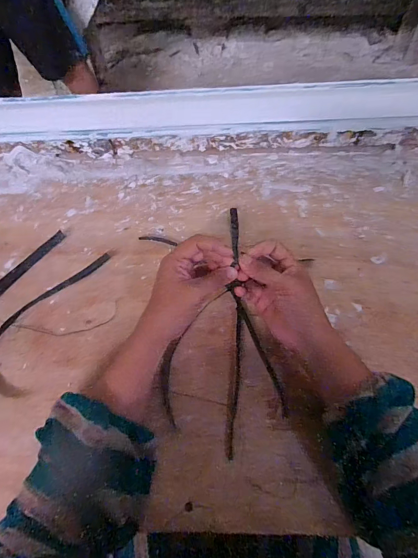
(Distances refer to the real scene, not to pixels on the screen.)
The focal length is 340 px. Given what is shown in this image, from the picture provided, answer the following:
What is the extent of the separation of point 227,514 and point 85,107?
21.02 inches

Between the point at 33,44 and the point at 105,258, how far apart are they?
998mm

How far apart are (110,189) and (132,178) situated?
0.039 m

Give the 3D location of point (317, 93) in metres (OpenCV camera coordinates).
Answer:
(0.172, -0.296, 0.527)

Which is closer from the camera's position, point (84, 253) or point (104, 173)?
point (84, 253)

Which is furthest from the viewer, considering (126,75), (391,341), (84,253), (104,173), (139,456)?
(126,75)

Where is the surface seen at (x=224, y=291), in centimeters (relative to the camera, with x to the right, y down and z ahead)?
(1.9, 1.4, 42.1)

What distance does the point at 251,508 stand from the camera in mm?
331

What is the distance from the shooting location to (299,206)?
1.593ft

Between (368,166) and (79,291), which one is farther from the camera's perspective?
(368,166)

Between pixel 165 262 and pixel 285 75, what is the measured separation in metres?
2.249

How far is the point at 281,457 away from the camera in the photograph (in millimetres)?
345

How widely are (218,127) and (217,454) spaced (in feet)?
1.398

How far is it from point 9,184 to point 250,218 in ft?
1.248

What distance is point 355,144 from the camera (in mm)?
530

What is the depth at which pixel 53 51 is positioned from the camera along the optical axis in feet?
3.439

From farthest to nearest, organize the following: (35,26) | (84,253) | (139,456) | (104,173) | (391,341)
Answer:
1. (35,26)
2. (104,173)
3. (84,253)
4. (391,341)
5. (139,456)

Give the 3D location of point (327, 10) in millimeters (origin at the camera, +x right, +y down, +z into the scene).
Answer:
(689, -1561, 1894)

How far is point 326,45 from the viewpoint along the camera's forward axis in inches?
79.73

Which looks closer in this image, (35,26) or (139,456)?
(139,456)

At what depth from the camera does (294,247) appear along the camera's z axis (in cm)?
45.8

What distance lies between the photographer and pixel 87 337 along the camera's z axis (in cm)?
40.2

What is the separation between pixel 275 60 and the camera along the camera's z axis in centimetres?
203.5
